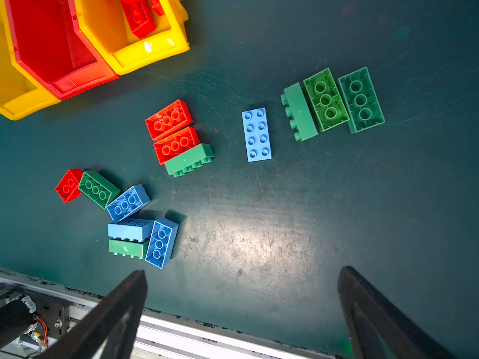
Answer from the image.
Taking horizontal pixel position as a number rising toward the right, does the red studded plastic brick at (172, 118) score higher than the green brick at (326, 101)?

No.

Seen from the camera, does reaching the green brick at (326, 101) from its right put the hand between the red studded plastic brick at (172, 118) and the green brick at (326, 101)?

No.

